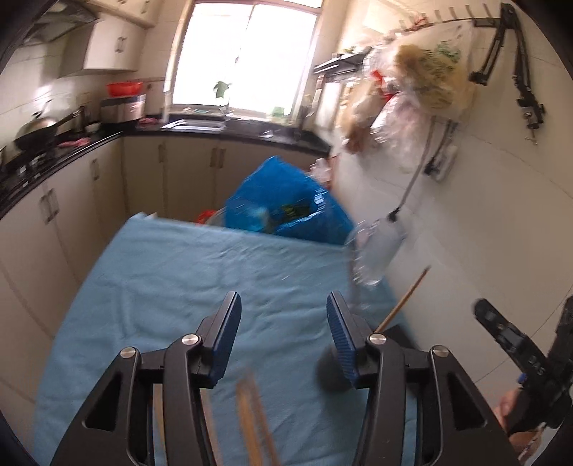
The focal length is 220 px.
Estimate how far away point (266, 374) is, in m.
0.288
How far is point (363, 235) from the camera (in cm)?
52.8
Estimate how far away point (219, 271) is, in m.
0.433
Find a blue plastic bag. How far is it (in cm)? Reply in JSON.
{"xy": [287, 201], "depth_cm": 81.5}
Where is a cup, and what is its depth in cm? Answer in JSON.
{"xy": [322, 371], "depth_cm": 30.9}
